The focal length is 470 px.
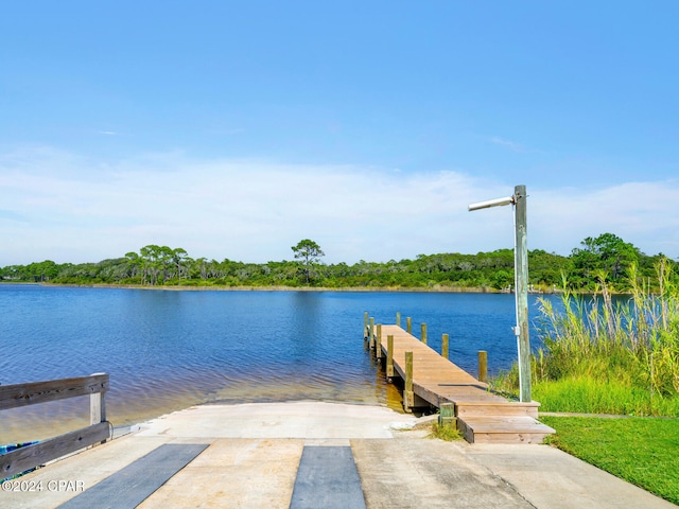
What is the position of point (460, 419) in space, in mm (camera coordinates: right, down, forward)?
(1936, 2629, 7438)

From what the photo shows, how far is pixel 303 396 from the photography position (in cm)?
1501

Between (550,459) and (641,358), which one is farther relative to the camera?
(641,358)

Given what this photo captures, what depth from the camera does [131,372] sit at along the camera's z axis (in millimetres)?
18594

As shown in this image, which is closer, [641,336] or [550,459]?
[550,459]

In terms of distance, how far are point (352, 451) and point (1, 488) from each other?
405 centimetres

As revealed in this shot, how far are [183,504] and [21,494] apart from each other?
1770mm

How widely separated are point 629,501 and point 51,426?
12062mm

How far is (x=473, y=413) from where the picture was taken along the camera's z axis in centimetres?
770

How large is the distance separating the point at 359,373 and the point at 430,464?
13508 mm

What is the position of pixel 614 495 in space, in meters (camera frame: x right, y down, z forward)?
(2.86, 2.51, 4.85)

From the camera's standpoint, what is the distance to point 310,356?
2300 centimetres

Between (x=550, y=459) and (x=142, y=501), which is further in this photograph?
(x=550, y=459)

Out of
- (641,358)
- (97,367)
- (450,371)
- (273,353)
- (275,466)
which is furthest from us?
(273,353)

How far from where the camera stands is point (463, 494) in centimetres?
482

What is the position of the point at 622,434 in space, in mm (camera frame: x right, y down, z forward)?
(4193, 2667, 6922)

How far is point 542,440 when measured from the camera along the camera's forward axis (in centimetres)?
686

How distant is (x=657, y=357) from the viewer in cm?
979

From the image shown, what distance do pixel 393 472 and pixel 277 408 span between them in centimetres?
644

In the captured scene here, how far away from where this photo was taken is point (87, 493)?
4.73m

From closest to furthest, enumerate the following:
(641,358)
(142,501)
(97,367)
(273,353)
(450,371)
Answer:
(142,501) → (641,358) → (450,371) → (97,367) → (273,353)

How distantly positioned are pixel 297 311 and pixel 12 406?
46.3 m

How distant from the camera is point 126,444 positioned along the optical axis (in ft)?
22.5
